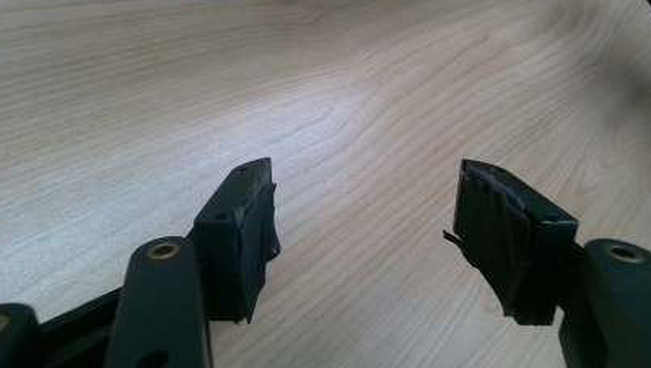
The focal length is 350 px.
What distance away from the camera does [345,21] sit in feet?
0.669

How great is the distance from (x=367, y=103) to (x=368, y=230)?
70mm

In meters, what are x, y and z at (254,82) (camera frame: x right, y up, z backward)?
(-0.033, 0.048, -0.167)

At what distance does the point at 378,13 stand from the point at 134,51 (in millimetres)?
142

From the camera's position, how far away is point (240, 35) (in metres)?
0.172

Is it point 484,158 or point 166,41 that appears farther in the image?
point 484,158

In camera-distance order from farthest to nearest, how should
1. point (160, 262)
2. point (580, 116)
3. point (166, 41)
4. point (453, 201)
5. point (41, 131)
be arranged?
point (580, 116), point (453, 201), point (166, 41), point (41, 131), point (160, 262)

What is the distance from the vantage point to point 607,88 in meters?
0.309

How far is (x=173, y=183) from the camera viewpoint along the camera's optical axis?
5.44 inches

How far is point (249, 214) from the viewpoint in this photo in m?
0.079

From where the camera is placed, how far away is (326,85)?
0.183 metres

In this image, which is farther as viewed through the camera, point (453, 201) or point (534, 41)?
point (534, 41)

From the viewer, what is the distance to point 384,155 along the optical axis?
184mm

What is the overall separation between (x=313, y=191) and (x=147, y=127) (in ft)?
0.240

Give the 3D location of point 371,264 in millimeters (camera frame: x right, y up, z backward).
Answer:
(21, -37, -161)

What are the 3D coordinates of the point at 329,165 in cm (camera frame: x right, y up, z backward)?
(0.2, 0.9, -16.9)

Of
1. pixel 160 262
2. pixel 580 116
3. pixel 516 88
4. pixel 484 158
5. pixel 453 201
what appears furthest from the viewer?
pixel 580 116

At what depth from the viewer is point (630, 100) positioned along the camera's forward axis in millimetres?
320

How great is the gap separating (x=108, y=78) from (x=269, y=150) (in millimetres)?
69

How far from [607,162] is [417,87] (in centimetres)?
18.0

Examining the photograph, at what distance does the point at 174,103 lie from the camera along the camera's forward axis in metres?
0.148

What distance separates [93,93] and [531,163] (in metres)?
0.246
